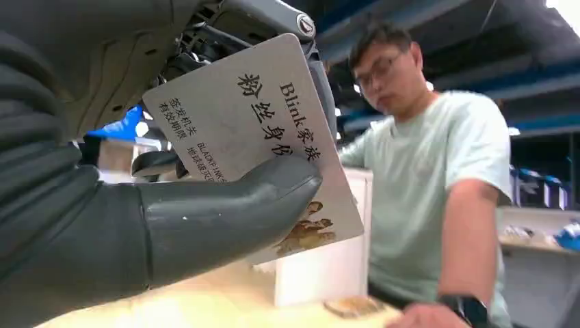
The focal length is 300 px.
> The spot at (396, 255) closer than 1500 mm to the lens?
Yes
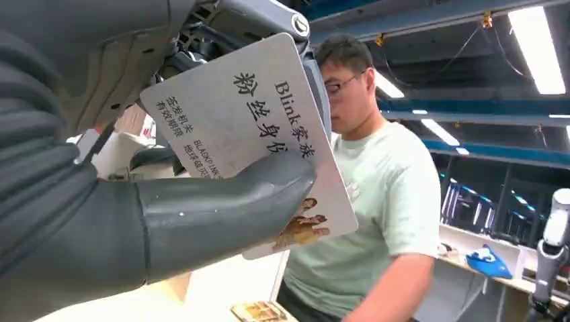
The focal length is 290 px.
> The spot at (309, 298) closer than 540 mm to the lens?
No
